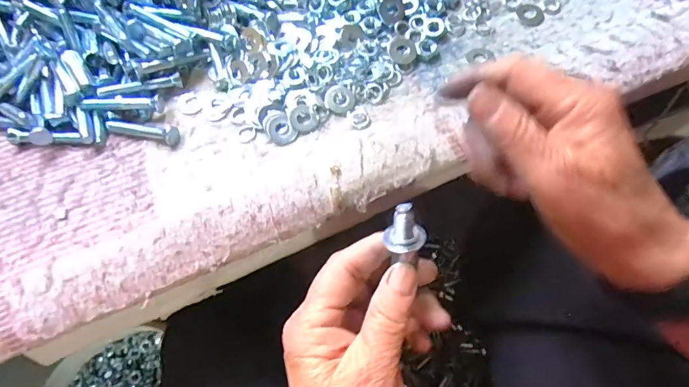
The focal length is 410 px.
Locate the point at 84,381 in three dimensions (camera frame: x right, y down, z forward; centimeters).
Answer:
(-35.5, 25.7, 56.3)

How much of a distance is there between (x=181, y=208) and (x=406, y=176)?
15.1 centimetres

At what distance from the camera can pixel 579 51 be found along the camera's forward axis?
1.019 ft

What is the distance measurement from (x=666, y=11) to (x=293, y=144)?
306 millimetres

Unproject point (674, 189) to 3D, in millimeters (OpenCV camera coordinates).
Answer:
(172, -2, 215)

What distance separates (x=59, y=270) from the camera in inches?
10.02

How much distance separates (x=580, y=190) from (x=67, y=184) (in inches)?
12.39

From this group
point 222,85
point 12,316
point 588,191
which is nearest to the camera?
point 588,191

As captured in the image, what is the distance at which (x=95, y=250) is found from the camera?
26.0 centimetres

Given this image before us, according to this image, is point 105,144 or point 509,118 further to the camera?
point 105,144

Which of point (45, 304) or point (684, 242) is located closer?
point (684, 242)

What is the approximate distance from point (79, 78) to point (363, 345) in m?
0.279

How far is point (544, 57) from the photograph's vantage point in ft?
1.032

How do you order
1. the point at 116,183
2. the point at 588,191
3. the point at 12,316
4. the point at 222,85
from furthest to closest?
the point at 222,85, the point at 116,183, the point at 12,316, the point at 588,191

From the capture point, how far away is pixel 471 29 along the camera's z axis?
1.083 ft

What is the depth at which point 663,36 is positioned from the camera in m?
0.311

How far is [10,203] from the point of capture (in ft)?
0.923

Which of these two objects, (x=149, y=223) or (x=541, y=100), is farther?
(x=149, y=223)

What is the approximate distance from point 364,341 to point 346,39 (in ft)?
0.768

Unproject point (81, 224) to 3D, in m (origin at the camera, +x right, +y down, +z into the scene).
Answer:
(-0.172, 0.020, 0.271)

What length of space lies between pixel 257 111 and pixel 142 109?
0.285ft

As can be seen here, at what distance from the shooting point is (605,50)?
0.308 metres

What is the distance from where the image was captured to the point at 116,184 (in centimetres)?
28.7
